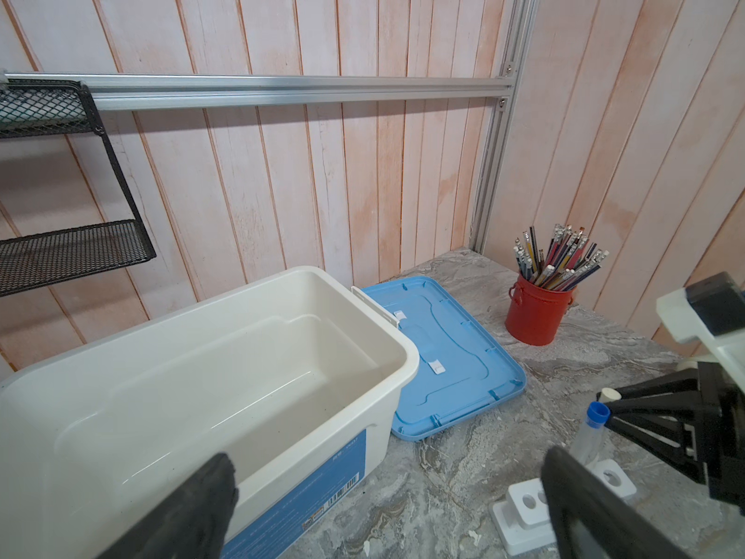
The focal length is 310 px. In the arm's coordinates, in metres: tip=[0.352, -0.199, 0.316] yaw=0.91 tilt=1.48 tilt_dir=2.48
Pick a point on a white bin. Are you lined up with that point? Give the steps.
White bin: pixel (264, 373)
Spot straight below the gripper: below the picture
Error right in the picture ≈ -0.171 m
Error up in the picture ≈ 0.272 m
Picture right, in the arm's axes = (cos(yaw), sin(yaw)) = (cos(0.91), sin(0.91)) = (0.614, 0.790)
Picture up, in the arm's axes = (-sin(yaw), cos(yaw)) = (-0.790, 0.614)
Move = error right × picture right + error up × picture up = -0.171 × (0.614, 0.790) + 0.272 × (-0.790, 0.614) = (-0.320, 0.032) m
New position = tip + move = (0.352, -0.199) + (-0.320, 0.032) = (0.032, -0.167) m
Length of the move = √((-0.320)² + 0.032²) = 0.322 m
Lined up (within 0.02 m)? 0.322 ≥ 0.02, so no
